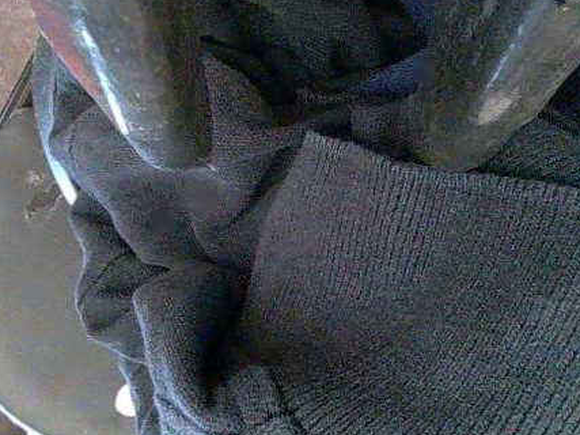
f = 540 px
[request] Measure the navy knit fabric seen at (x=486, y=311) to the point at (x=290, y=392), straight line.
[reply] 39 mm
[request] Distance from camera to the point at (x=347, y=136): does it exceed 210 mm? (Y/N)
[reply] N
[request] Which lies at a shorter distance from the camera: the point at (x=290, y=392) or the point at (x=97, y=272)?
[reply] the point at (x=290, y=392)
[request] Of the two, the navy knit fabric seen at (x=486, y=311) and the point at (x=52, y=116), which one is farther back?
[reply] the point at (x=52, y=116)
[request] i need the depth for the point at (x=412, y=369)
[reply] 101 mm
[request] Find the distance between the point at (x=347, y=136) and the point at (x=97, y=272).
[reply] 95 mm
